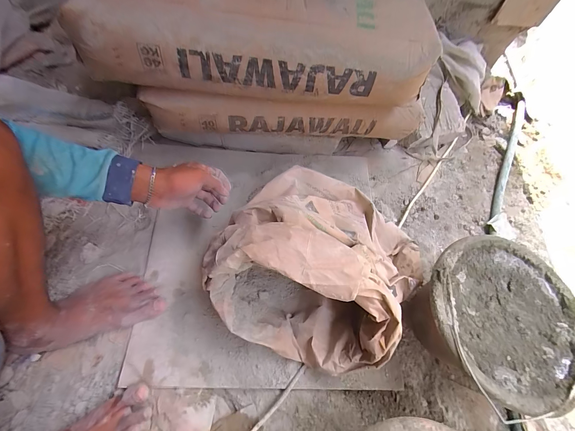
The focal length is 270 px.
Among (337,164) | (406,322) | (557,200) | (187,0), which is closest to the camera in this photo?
(187,0)

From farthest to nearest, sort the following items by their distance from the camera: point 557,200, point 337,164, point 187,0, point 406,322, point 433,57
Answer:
point 557,200 > point 337,164 > point 406,322 > point 433,57 > point 187,0

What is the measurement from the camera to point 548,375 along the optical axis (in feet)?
1.316

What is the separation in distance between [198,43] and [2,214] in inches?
12.38

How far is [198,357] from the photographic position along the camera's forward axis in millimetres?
491

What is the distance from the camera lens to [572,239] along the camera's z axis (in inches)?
29.78

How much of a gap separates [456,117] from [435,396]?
0.649m

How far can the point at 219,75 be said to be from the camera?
0.432 m

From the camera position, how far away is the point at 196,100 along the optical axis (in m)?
0.484

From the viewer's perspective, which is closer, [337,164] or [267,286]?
[267,286]

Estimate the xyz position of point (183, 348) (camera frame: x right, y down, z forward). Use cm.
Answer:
(-18.7, 24.0, 49.6)

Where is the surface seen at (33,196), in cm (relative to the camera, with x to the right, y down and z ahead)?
(-27.2, -2.0, 29.4)

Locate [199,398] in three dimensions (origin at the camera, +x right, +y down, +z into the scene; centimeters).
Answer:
(-15.1, 31.5, 47.5)

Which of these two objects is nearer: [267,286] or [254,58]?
[254,58]

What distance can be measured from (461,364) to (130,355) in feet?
1.758

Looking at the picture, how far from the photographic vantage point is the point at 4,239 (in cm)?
26.8

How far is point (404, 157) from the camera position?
0.721 metres

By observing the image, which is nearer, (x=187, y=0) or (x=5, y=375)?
(x=187, y=0)

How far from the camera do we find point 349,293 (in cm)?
34.4

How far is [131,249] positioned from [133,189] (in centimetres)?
23.0

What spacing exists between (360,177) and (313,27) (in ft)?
1.134

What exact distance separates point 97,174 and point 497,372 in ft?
2.100

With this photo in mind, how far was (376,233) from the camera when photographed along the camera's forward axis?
1.770ft
